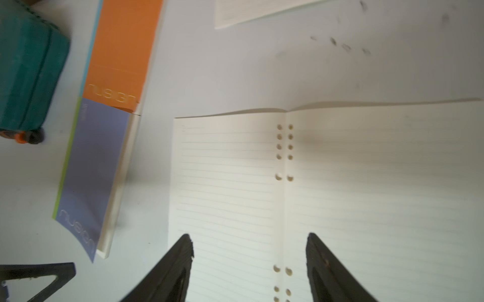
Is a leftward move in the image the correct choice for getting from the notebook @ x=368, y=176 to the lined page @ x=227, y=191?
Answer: yes
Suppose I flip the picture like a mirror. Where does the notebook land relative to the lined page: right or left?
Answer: left
